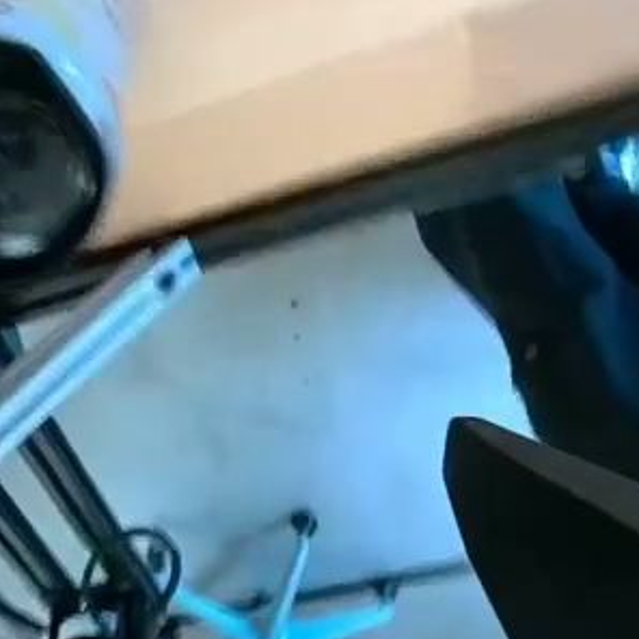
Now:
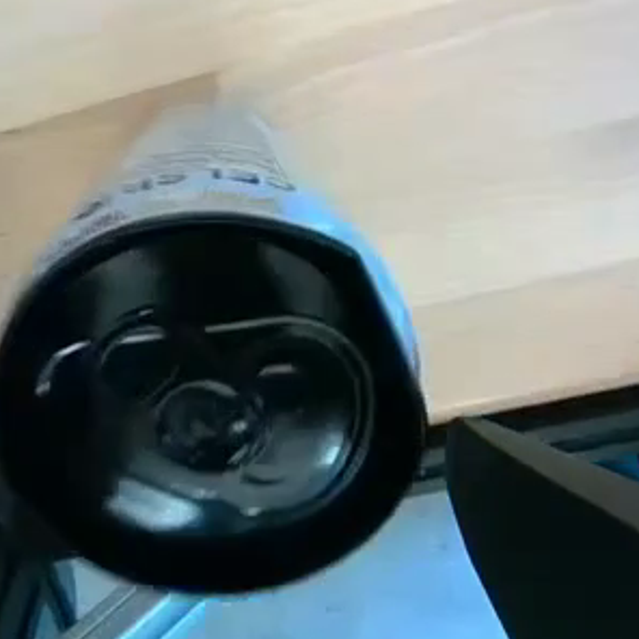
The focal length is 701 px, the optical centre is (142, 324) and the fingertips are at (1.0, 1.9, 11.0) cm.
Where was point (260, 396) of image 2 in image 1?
[6, 155]
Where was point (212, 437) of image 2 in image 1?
out of view
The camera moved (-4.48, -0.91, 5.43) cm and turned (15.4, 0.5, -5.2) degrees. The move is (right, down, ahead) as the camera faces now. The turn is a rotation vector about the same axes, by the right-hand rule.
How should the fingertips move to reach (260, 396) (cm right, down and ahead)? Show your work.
Same point in image 1: (6, 155)
Lens distortion: small
Corrected for the turn = (6, 155) rotated by (-15.4, -0.5, 5.2) degrees = (11, 335)
Parallax in x = 11 − 260 = -249 px
Pixels from centre = 11 − 142 = -131 px
Depth = (focal length × move right − pixels from centre × move ahead) ÷ parallax = (701 × (-4.48) − (-131) × 5.43) ÷ (-249) = (-3140.48 − (-711.33)) ÷ (-249) = -2429.15 ÷ (-249) = 9.8 cm
Right of the camera = (x − centre x) × depth ÷ focal length = (260 − 142) × 9.8 ÷ 701 = 1.6 cm
Down from the camera = (y − centre y) × depth ÷ focal length = (396 − 324) × 9.8 ÷ 701 = 1.0 cm
From the fingertips = (right, down, depth) − fingertips = (1.6, 1.0, 9.8) − (1.0, 1.9, 11.0) = (0.6, -0.9, -1.2) cm
Between the fingers? maybe
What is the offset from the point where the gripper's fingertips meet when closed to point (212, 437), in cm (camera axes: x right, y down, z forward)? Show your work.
Same point in image 1: out of view, so can't triangulate
Depth ≈ 9.4 cm
Right of the camera = (x − centre x) × depth ÷ focal length = (212 − 142) × 9.4 ÷ 701 = 0.9 cm
Down from the camera = (y − centre y) × depth ÷ focal length = (437 − 324) × 9.4 ÷ 701 = 1.5 cm
From the fingertips = (right, down, depth) − fingertips = (0.9, 1.5, 9.4) − (1.0, 1.9, 11.0) = (-0.1, -0.4, -1.6) cm
Between the fingers? yes
